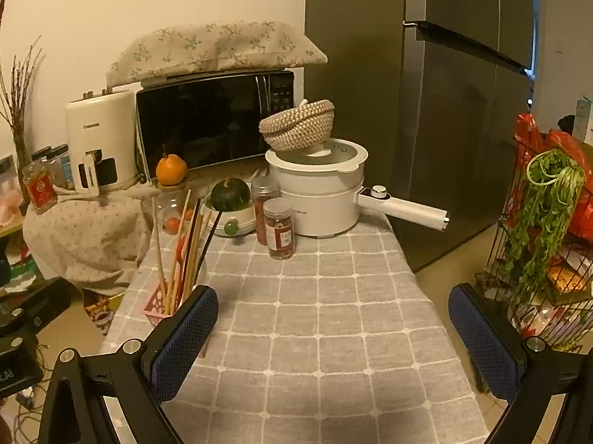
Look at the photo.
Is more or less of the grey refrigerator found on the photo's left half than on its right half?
Less

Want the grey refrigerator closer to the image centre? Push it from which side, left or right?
Right

